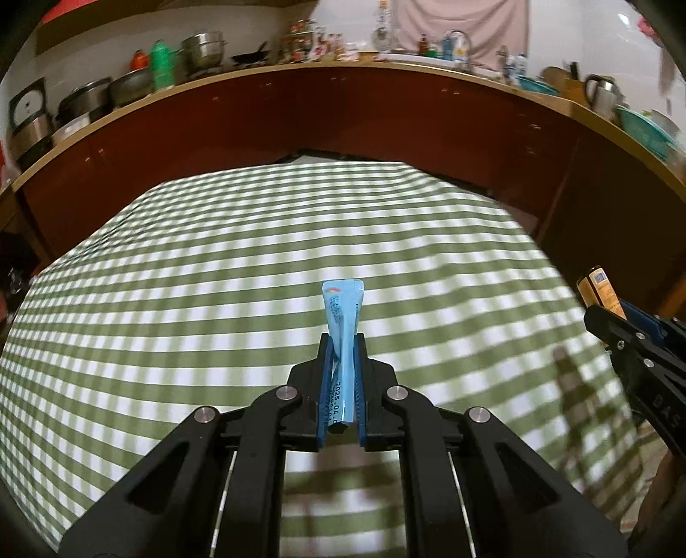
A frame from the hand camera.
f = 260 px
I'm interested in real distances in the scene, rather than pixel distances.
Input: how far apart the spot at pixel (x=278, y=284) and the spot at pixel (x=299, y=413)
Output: 5.9 inches
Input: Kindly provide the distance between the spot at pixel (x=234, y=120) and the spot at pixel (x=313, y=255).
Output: 54.7 inches
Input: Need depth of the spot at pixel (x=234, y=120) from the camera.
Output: 46.4 inches
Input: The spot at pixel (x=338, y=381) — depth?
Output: 4.2 inches
